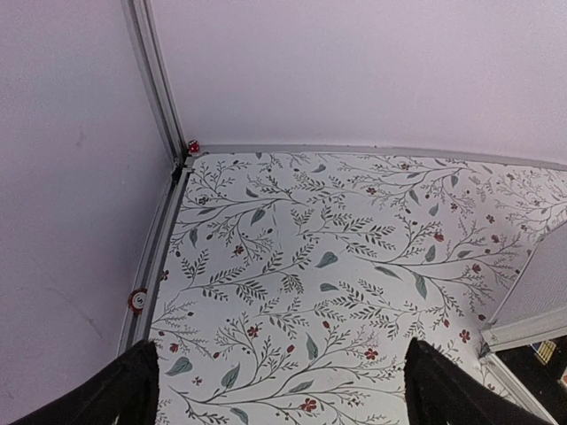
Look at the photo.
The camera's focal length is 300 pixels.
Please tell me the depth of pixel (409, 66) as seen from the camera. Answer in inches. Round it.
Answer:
approx. 16 in
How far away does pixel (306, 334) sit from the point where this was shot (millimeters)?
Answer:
approx. 325 mm
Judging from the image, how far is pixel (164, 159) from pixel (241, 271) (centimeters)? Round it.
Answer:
approx. 27 cm
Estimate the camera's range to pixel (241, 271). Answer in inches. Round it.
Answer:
approx. 15 in
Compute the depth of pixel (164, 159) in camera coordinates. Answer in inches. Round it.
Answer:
approx. 20 in
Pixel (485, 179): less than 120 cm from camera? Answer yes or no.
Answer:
yes
